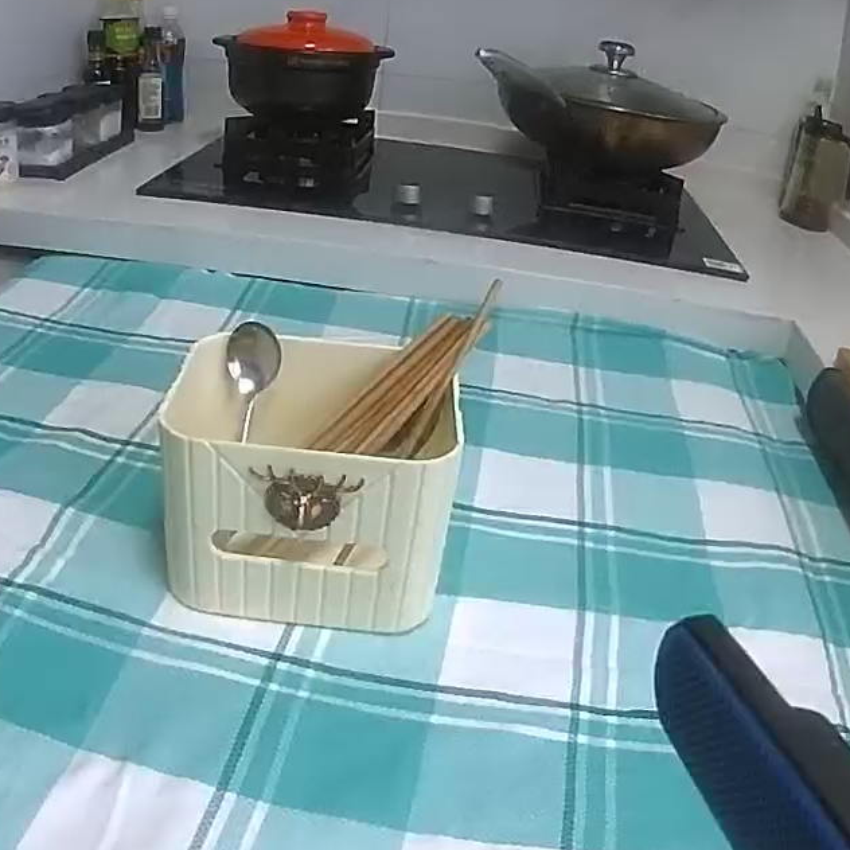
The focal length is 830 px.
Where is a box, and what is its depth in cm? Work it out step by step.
Pixel: (284, 531)
Edges: (162, 470), (452, 494)
Size in pixels = √((452 - 162)² + (494 - 470)²) = 291 px
Physical size ≈ 15.1 cm
Depth = focal length × physical size / size in pixels = 830 × 15.1 / 291 = 43.1 cm
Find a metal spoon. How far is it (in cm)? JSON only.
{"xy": [254, 349], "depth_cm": 51.4}
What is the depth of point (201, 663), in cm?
43.6
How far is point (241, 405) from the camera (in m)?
0.529
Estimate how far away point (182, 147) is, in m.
1.222
